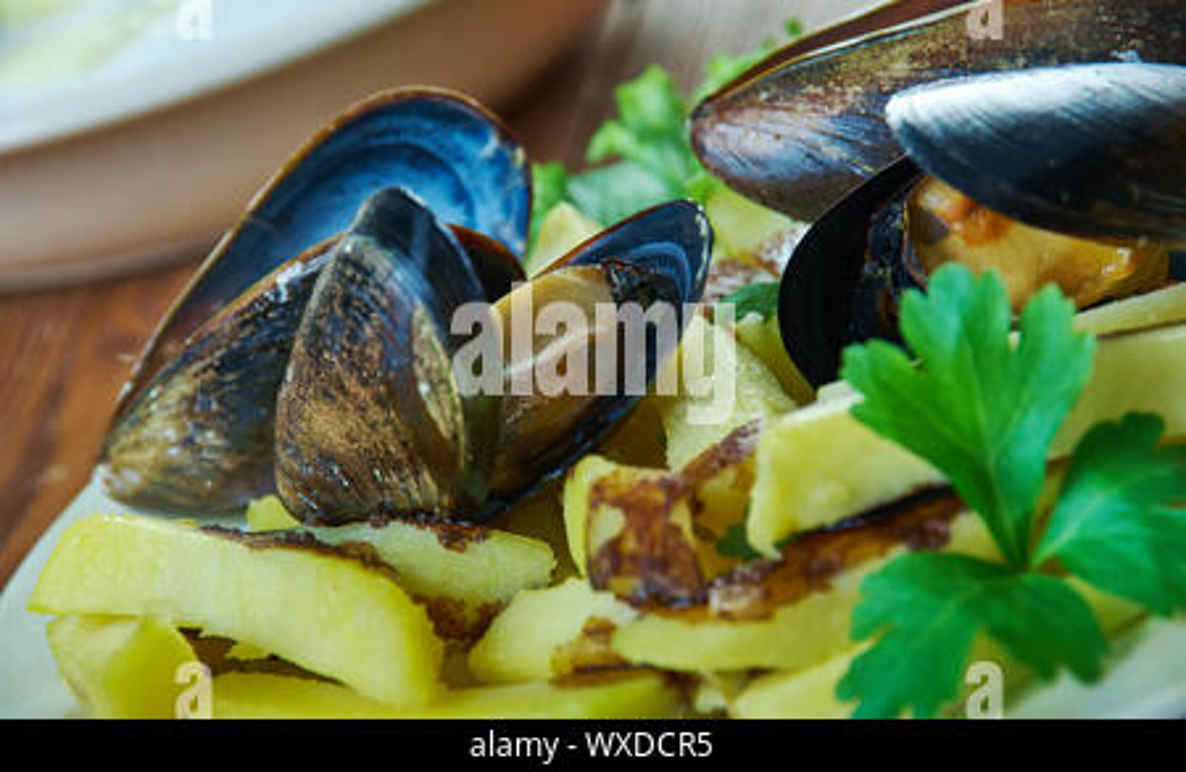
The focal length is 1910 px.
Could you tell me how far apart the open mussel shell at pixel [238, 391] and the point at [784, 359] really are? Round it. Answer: 2 inches.
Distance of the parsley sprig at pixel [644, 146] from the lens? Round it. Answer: 10 inches.
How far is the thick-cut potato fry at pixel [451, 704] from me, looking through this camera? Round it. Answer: 7 inches.
